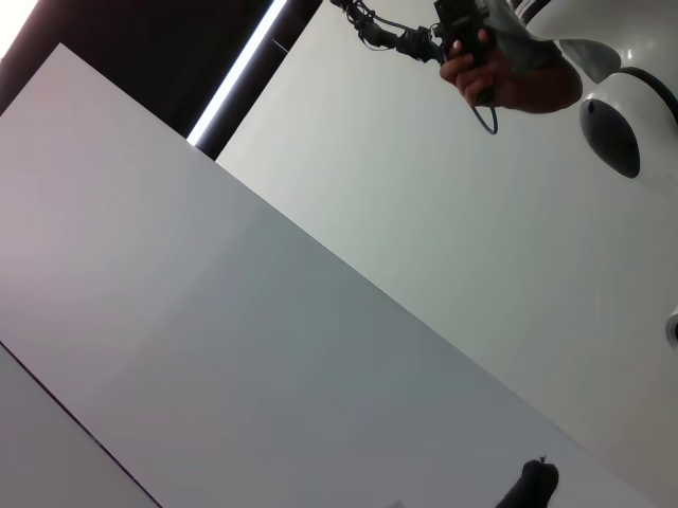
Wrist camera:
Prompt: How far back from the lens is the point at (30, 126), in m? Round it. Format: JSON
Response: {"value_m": 1.1}

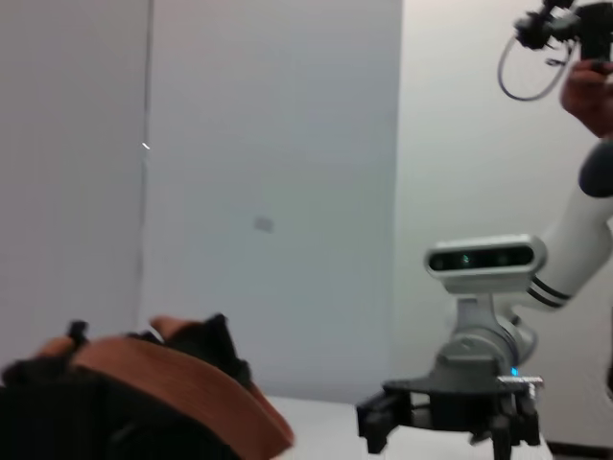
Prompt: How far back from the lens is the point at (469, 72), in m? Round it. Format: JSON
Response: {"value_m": 1.8}

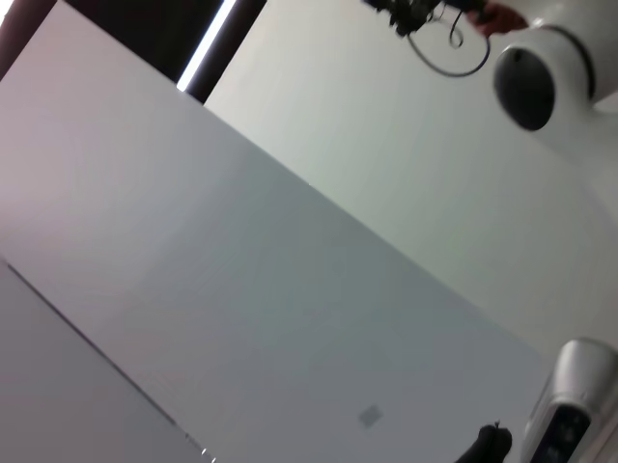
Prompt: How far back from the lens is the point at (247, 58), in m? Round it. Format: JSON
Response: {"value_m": 2.0}

